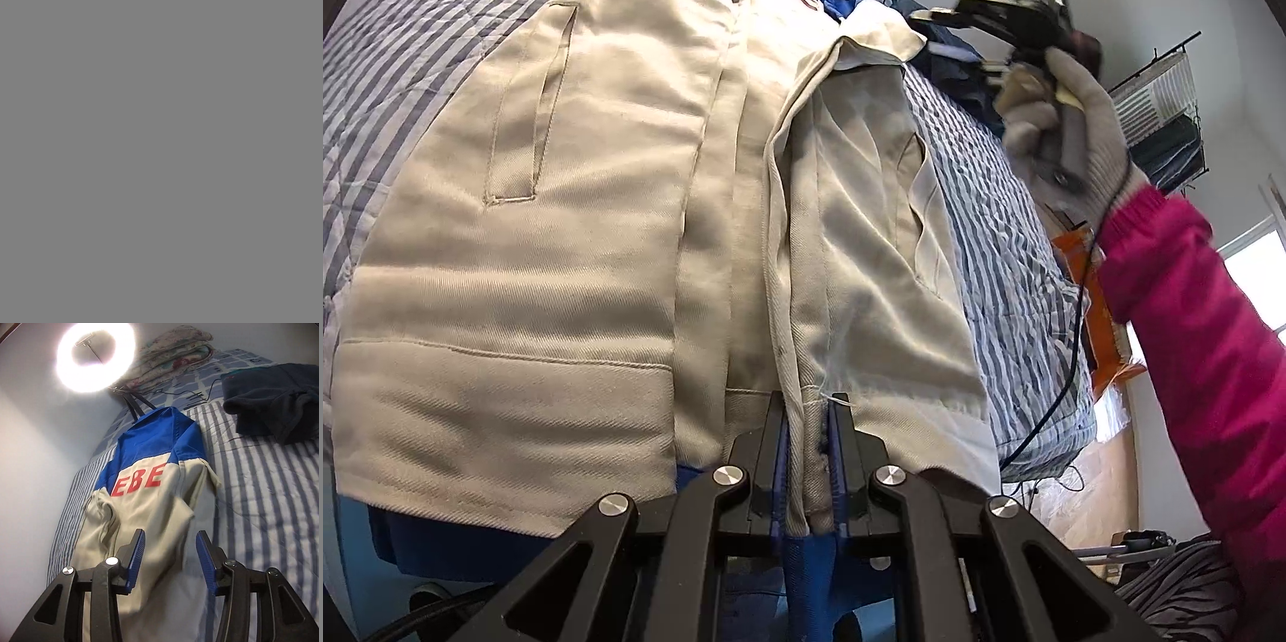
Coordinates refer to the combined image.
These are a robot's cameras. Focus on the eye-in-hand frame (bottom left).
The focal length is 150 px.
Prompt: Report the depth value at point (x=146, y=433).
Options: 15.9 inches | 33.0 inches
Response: 15.9 inches

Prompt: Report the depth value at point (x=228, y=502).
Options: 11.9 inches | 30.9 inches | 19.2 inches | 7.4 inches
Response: 7.4 inches

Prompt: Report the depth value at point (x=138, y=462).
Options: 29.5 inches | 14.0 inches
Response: 14.0 inches

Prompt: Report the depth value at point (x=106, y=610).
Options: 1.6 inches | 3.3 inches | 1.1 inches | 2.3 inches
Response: 1.6 inches

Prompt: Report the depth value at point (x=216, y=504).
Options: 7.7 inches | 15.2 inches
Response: 7.7 inches

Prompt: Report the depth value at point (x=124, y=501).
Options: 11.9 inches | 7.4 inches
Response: 11.9 inches

